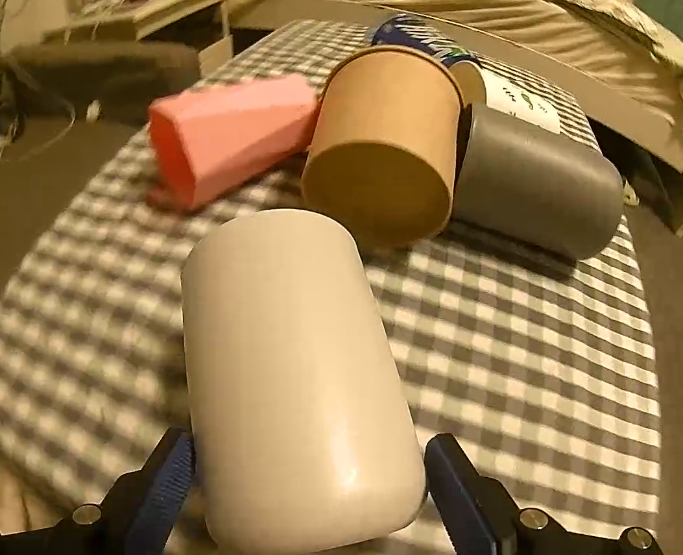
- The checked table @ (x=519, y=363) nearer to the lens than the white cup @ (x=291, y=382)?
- no
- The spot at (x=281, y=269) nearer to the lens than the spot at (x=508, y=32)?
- yes
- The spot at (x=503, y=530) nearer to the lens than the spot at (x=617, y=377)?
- yes
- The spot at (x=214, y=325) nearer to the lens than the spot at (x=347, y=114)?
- yes
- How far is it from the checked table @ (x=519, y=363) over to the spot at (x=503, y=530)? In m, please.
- 0.13m
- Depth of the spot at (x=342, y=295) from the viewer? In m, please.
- 0.12m
